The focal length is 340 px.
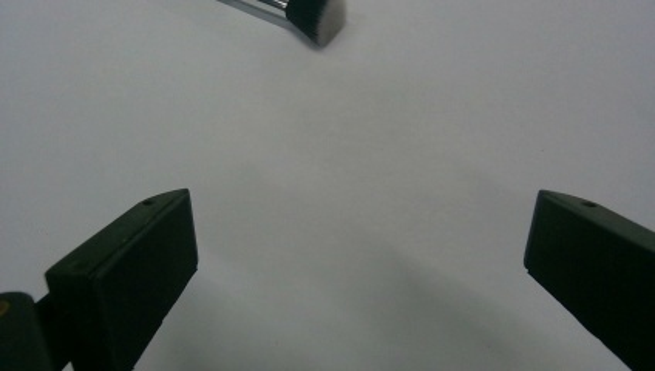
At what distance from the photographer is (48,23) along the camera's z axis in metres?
0.217

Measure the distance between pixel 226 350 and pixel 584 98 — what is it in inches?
8.02

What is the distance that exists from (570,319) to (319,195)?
0.110 metres

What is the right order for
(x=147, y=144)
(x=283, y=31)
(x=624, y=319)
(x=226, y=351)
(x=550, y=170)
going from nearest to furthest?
1. (x=624, y=319)
2. (x=226, y=351)
3. (x=550, y=170)
4. (x=147, y=144)
5. (x=283, y=31)

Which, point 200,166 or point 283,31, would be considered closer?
point 200,166

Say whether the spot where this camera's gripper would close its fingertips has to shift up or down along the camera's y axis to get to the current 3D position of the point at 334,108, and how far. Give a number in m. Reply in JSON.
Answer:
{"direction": "up", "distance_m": 0.046}

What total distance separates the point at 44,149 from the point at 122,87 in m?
0.051

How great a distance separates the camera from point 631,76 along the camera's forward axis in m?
0.171

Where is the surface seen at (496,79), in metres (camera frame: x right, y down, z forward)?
(0.089, -0.056, 0.176)

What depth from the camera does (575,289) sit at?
0.077 meters

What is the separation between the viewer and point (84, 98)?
189 millimetres

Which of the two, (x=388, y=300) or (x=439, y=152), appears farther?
(x=439, y=152)

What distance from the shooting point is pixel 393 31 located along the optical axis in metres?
0.195

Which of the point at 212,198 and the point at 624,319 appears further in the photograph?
the point at 212,198

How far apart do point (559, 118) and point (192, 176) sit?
0.182 m

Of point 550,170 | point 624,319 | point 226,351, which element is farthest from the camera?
point 550,170

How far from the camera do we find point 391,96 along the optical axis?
175 mm

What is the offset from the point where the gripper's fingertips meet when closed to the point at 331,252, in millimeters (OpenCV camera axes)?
(-7, 22, 31)

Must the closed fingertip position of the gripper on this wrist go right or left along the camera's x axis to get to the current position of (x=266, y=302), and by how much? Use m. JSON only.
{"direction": "left", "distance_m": 0.033}

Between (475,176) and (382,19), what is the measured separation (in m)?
0.112

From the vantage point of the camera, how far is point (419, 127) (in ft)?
0.546

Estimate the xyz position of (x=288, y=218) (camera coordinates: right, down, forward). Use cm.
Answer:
(-1.7, 1.5, 15.1)

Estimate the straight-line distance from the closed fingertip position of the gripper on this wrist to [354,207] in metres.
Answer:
0.039

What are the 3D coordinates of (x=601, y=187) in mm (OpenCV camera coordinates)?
(122, 1, 147)

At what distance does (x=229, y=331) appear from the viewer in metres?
0.133

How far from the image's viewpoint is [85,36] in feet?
0.689

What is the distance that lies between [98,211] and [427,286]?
15.4 cm
